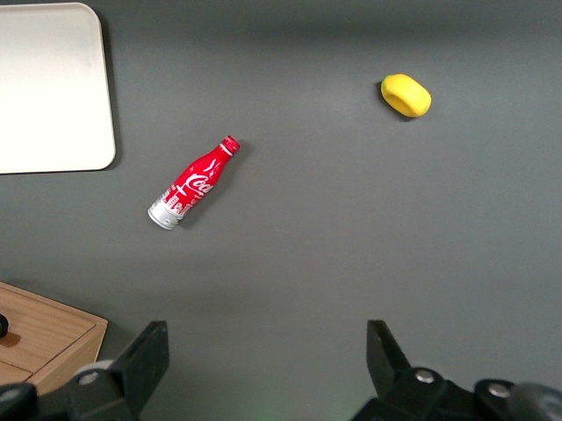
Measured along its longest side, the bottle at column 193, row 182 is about 19.3 centimetres.
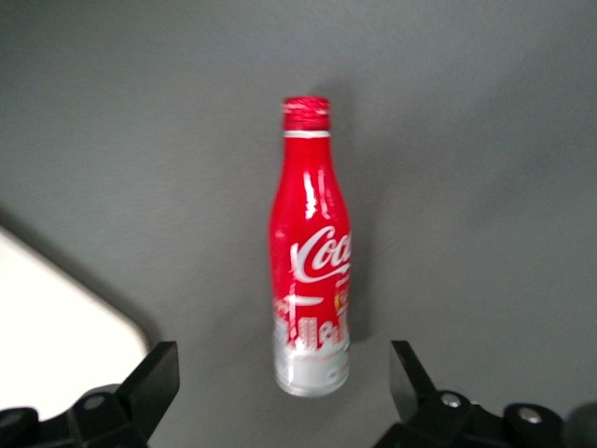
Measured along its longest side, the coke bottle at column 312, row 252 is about 16.9 centimetres.
